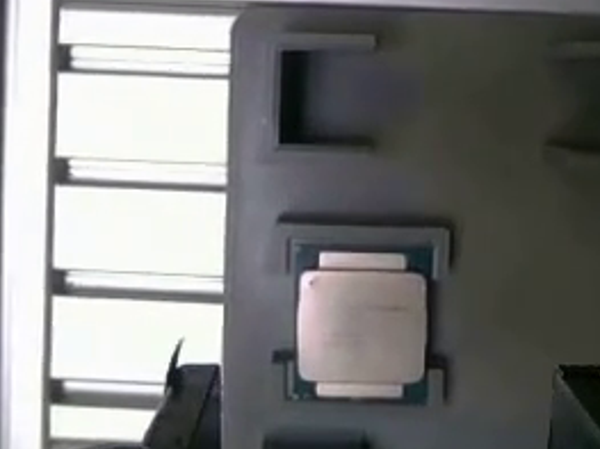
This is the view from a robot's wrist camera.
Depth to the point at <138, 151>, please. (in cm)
31.6
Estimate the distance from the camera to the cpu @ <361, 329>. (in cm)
30.1
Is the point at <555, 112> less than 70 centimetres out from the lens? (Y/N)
Y
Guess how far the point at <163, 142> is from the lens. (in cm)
31.5
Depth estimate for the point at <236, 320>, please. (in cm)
31.8
